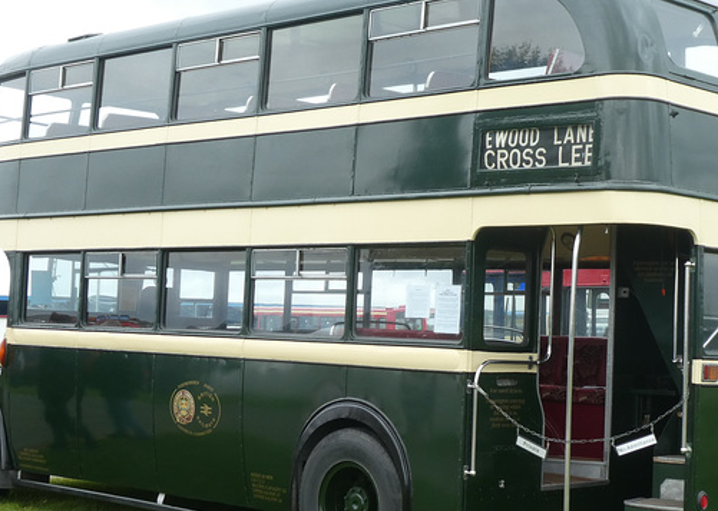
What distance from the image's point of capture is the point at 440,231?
30.3 ft

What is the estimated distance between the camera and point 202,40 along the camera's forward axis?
1143cm

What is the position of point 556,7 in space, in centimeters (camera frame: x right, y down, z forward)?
(131, -164, 881)

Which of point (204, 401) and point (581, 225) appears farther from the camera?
point (204, 401)

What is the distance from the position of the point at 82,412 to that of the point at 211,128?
3.03 metres

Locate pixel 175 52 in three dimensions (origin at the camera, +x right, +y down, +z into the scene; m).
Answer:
(-1.60, -1.77, 11.67)

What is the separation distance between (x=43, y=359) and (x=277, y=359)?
332 cm

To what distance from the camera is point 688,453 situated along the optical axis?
28.0 feet

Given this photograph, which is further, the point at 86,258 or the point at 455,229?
the point at 86,258

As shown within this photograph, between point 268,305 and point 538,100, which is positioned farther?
point 268,305

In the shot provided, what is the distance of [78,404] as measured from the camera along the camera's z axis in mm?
12291

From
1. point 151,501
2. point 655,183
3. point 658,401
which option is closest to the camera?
point 655,183

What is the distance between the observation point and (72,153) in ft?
41.1

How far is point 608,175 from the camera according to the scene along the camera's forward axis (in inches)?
327

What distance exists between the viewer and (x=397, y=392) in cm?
938

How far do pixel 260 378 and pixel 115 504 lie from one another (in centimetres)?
347

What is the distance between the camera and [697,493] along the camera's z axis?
8.55m

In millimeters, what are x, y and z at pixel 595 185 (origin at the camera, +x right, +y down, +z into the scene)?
(1483, -440, 8334)

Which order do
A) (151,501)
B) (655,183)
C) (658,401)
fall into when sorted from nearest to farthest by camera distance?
(655,183), (658,401), (151,501)

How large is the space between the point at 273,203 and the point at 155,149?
1646 millimetres

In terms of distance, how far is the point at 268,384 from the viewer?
10424mm

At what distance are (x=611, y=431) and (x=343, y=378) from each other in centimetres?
204

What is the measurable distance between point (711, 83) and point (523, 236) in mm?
1649
